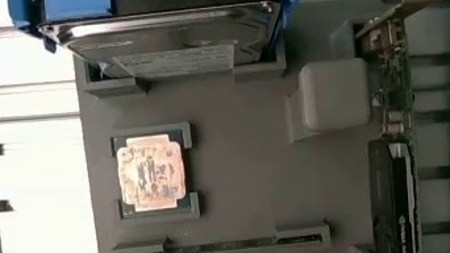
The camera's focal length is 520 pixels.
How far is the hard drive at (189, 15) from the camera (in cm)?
21.5
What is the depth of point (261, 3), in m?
0.209
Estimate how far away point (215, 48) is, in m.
0.262
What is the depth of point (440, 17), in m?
0.362
